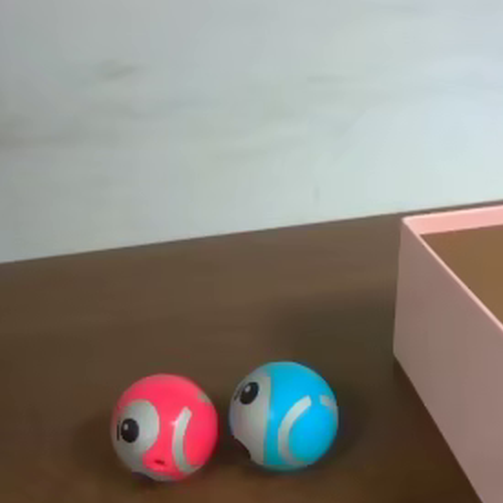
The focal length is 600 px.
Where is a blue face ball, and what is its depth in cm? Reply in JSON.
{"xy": [282, 410], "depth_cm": 30.2}
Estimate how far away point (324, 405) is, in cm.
30.9
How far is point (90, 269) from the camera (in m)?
0.583
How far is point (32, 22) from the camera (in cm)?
50.8
